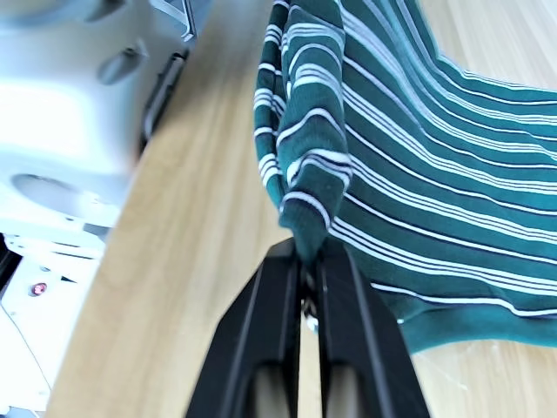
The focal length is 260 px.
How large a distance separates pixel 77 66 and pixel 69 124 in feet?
0.08

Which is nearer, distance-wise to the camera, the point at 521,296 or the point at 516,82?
the point at 521,296

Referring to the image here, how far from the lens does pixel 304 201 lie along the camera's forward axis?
0.08 m

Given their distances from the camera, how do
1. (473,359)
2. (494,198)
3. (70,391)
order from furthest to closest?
(494,198) → (473,359) → (70,391)

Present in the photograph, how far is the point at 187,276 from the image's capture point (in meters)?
0.13

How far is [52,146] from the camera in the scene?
0.12 metres

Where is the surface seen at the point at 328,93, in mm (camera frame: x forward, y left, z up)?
(118, -20, 58)

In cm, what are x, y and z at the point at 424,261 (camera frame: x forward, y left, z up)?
(15.3, -8.2, -2.2)

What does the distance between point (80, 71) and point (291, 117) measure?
9.3 cm

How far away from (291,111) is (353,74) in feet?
0.25

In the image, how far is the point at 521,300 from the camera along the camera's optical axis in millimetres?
157

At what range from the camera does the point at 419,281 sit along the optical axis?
0.15 metres

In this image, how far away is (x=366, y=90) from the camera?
172 millimetres

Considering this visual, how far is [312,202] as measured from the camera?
8.4cm

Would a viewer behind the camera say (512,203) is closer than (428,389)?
No

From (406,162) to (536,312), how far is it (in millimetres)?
119

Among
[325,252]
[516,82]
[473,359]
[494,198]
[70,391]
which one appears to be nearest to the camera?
[325,252]

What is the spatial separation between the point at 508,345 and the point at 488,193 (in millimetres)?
104

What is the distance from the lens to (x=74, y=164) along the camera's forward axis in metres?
0.13

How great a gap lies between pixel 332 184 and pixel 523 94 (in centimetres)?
28.9

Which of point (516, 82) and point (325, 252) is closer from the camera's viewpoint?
point (325, 252)

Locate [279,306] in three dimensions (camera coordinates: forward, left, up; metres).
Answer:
(0.063, 0.001, -0.020)

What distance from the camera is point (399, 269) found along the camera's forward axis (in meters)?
0.15
